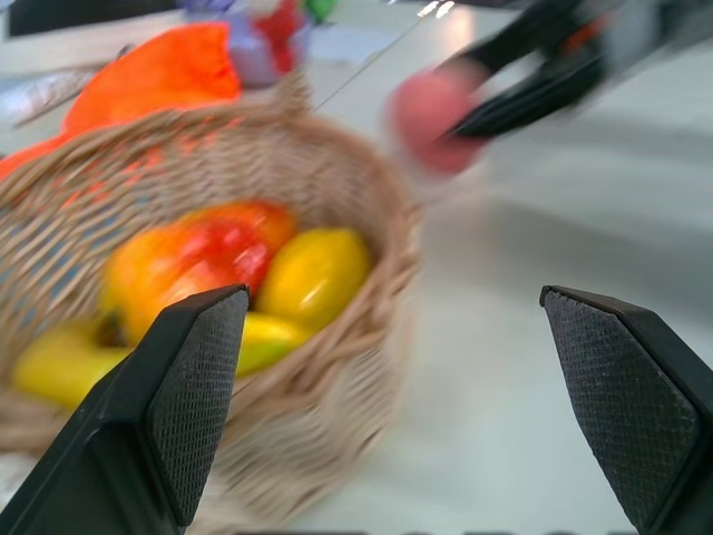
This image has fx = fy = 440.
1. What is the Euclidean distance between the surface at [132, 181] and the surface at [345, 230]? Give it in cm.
Approximately 13.4 centimetres
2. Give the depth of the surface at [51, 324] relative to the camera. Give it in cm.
Approximately 23.1 centimetres
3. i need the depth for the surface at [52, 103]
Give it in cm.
Approximately 50.8 centimetres
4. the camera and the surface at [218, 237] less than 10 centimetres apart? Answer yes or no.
No
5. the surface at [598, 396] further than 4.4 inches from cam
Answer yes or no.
No
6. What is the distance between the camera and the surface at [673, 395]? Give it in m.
Approximately 0.062 metres
